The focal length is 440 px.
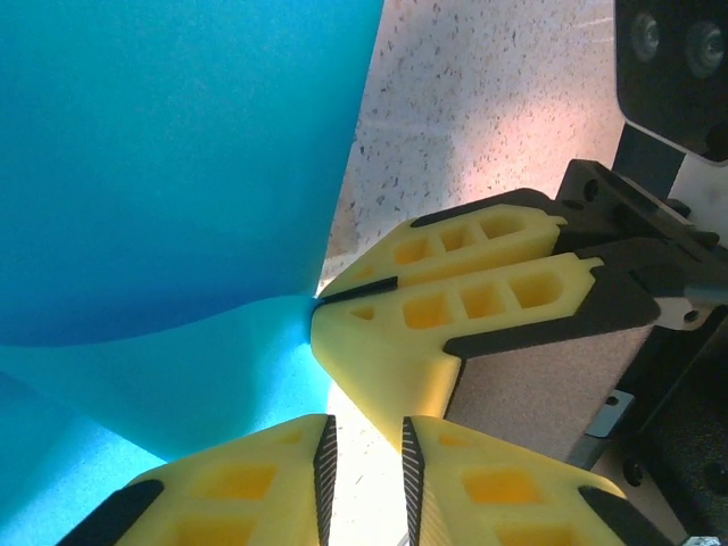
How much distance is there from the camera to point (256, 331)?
0.356 feet

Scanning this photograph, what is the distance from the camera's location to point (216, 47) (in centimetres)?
8.4

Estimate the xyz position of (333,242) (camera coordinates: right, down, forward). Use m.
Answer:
(-0.009, -0.009, 0.136)

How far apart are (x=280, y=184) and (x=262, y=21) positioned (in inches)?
1.39

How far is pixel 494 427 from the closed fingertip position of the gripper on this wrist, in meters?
0.03

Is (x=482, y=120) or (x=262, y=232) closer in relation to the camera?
(x=262, y=232)

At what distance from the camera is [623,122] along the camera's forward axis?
0.50 metres

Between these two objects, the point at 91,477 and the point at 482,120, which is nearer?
the point at 91,477

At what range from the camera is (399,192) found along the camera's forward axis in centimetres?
15.7

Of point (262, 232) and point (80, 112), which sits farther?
point (262, 232)

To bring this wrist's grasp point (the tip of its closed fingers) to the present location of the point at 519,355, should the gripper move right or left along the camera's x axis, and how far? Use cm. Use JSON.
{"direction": "right", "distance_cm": 2.8}

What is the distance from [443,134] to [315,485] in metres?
0.14

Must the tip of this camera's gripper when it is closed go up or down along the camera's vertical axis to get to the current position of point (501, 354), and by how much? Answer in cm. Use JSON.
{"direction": "up", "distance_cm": 1.9}

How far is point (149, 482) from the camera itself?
0.206ft

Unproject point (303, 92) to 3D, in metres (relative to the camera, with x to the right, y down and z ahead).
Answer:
(-0.014, -0.043, 0.105)

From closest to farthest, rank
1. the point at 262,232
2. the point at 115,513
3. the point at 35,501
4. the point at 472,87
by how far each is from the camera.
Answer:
the point at 115,513, the point at 35,501, the point at 262,232, the point at 472,87

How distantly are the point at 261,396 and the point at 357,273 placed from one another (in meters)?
0.04

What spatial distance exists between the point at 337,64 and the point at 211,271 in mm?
60

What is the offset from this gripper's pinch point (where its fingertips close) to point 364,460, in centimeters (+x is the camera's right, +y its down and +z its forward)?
(-0.1, 5.1, 10.7)

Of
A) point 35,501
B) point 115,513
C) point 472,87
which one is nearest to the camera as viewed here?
point 115,513

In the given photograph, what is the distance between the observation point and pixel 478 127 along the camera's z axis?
0.19m

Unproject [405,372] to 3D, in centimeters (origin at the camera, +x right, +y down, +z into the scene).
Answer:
(0.9, 2.1, 9.1)

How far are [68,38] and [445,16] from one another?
120 millimetres

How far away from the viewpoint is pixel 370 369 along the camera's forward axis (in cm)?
9.9

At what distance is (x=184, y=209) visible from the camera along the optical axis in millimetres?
90

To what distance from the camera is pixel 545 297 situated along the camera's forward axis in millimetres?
99

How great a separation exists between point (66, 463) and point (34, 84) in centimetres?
6.9
